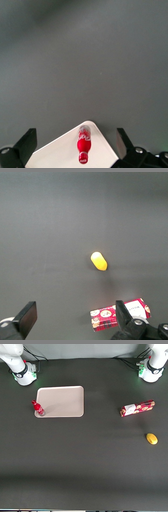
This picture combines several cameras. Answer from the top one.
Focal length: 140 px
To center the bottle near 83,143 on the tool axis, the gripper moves zero inches to the right and seven inches down.
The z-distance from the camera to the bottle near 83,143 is seventeen inches.
